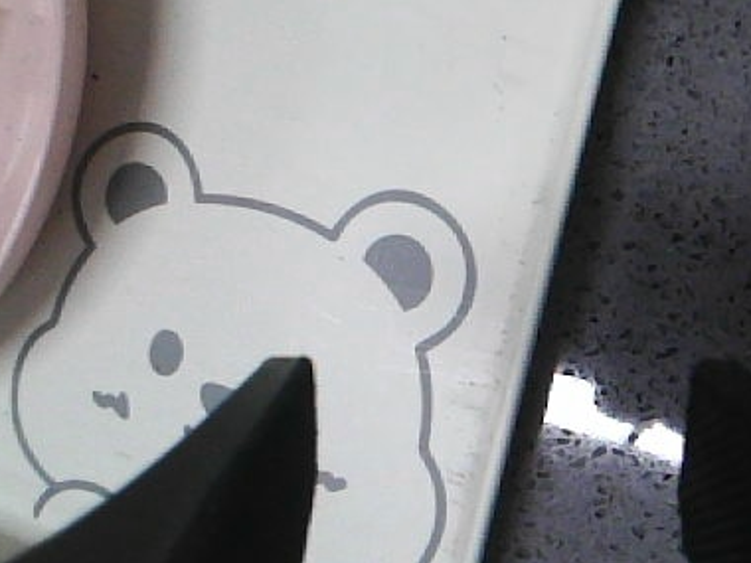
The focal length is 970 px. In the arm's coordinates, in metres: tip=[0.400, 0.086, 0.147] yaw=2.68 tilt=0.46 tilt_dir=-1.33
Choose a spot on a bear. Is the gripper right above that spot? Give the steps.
Bear: pixel (250, 315)
Spot straight below the gripper: (616, 324)
Error right in the image ≈ -0.083 m
Error up in the image ≈ -0.003 m
Image right, in the arm's axes = (cos(yaw), sin(yaw)) = (cos(2.68), sin(2.68)) = (-0.895, 0.445)
Image up, in the arm's axes = (-sin(yaw), cos(yaw)) = (-0.445, -0.895)
Move = error right · image right + error up · image up = -0.083 · (-0.895, 0.445) + (-0.003) · (-0.445, -0.895) = (0.076, -0.034) m
Goal = tip + move = (0.400, 0.086) + (0.076, -0.034) = (0.476, 0.052) m
Length of the move = √(0.076² + (-0.034)²) = 0.083 m
Lined up (within 0.02 m)? 0.083 ≥ 0.02, so no
